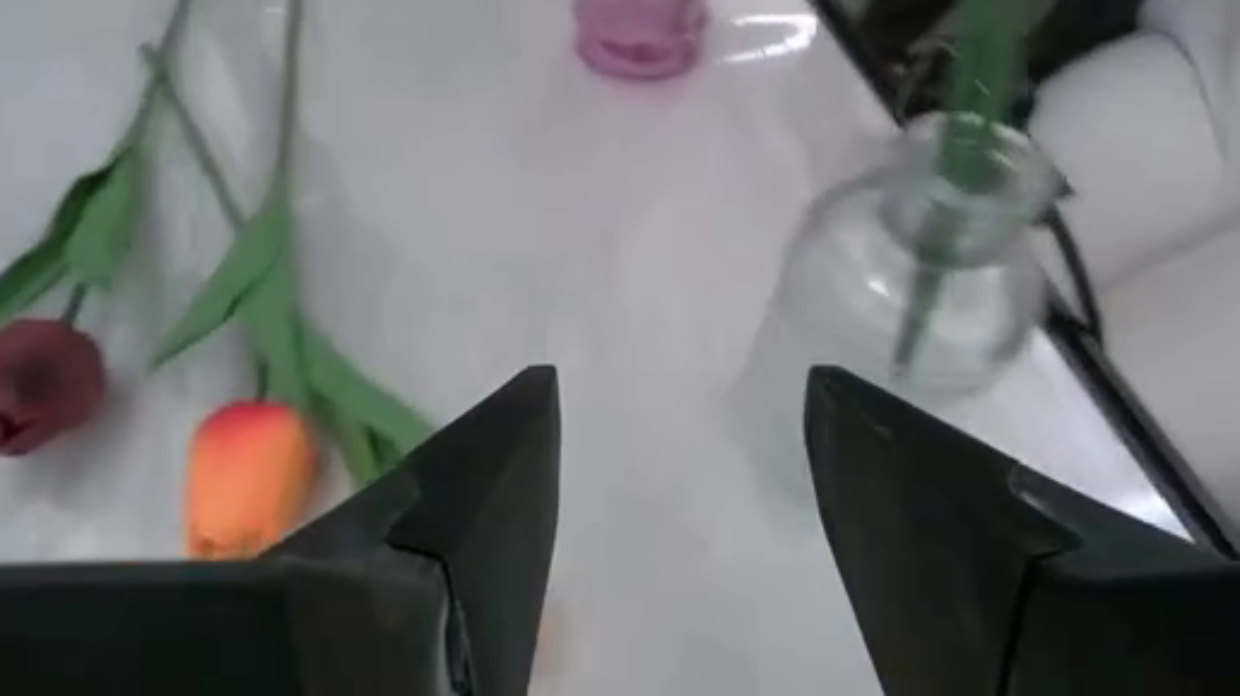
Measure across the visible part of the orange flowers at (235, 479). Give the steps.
Physical size ≈ 3.5 cm
Edge pixels: (186, 479), (316, 479)
Apparent size = 316 − 186 = 130 px
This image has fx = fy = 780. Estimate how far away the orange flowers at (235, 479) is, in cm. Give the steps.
Distance from the camera = focal length × physical size / apparent size = 780 × 3.5 / 130 = 21.0 cm
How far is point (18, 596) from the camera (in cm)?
3.5
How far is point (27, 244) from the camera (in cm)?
29.7
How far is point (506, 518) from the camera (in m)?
0.075
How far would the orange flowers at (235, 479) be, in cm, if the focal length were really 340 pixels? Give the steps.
Distance from the camera = focal length × physical size / apparent size = 340 × 3.5 / 130 = 9.2 cm
